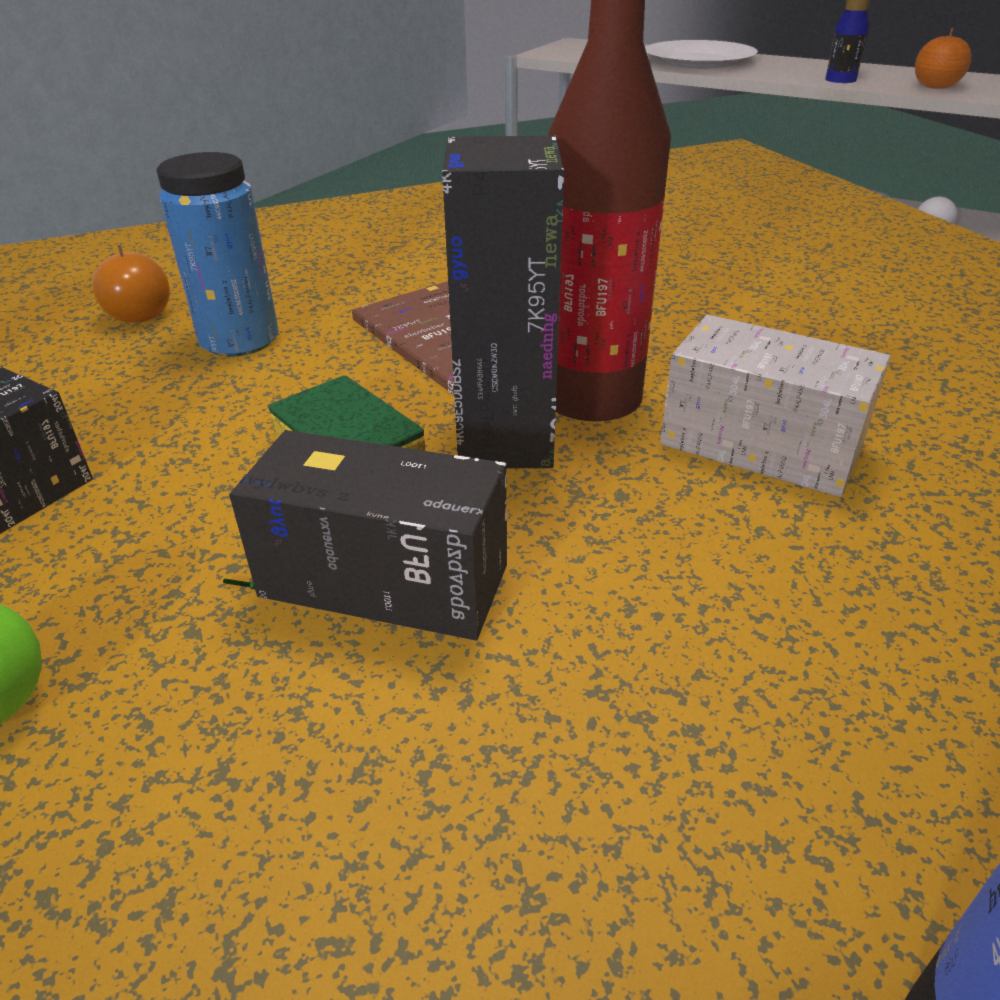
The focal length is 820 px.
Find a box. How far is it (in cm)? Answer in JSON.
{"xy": [504, 294], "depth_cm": 47.1}
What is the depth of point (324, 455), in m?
0.43
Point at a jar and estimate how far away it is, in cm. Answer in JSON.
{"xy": [218, 251], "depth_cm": 61.7}
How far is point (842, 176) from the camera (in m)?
4.05
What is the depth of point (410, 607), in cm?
42.5
